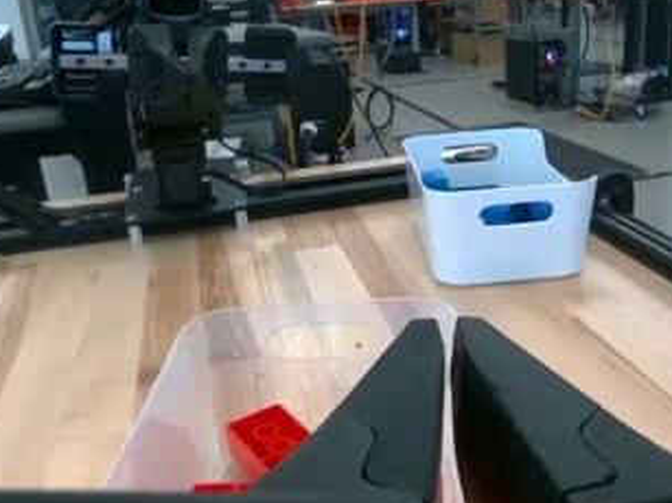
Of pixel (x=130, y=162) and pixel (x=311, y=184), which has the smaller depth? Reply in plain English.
Should be pixel (x=311, y=184).
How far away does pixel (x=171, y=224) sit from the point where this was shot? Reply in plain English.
The camera is 73.6cm from pixel (x=171, y=224).
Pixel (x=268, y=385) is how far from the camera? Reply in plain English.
It's roughly 41.7cm from the lens.
